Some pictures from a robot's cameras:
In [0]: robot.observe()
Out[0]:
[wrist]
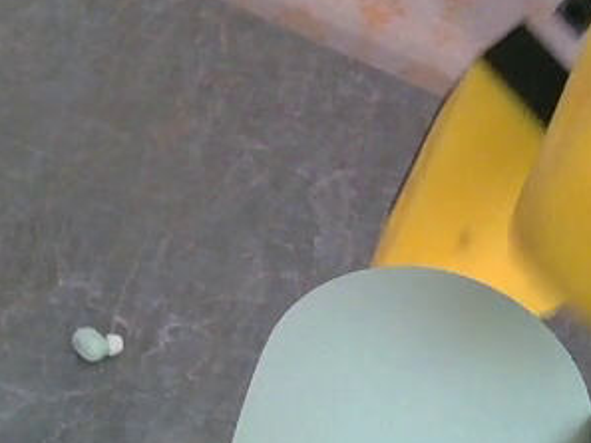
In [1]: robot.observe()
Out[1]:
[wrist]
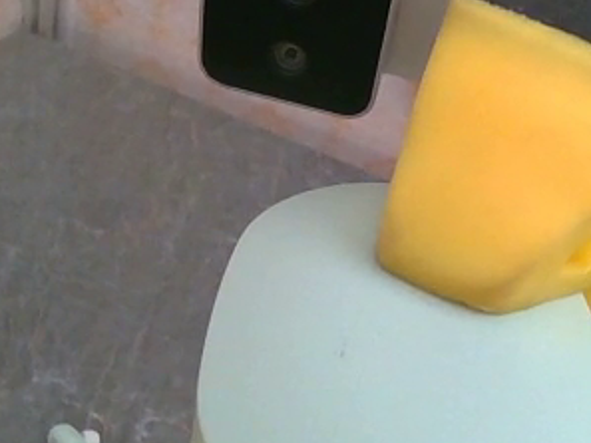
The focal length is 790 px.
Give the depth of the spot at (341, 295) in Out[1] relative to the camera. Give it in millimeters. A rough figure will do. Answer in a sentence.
The camera sees the spot at (341, 295) in Out[1] at a depth of 78 mm.
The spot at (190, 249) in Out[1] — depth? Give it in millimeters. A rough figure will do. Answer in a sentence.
The photo places the spot at (190, 249) in Out[1] at a depth of 625 mm.
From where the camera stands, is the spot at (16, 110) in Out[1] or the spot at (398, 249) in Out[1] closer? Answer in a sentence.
Between the spot at (16, 110) in Out[1] and the spot at (398, 249) in Out[1], the lens is nearest to the spot at (398, 249) in Out[1].
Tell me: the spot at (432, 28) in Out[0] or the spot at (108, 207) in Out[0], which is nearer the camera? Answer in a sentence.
When the spot at (432, 28) in Out[0] and the spot at (108, 207) in Out[0] are compared by distance to the camera, the closer is the spot at (108, 207) in Out[0].
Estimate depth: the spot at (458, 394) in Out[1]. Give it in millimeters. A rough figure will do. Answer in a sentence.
Along the camera's viewing axis, the spot at (458, 394) in Out[1] is 71 mm out.
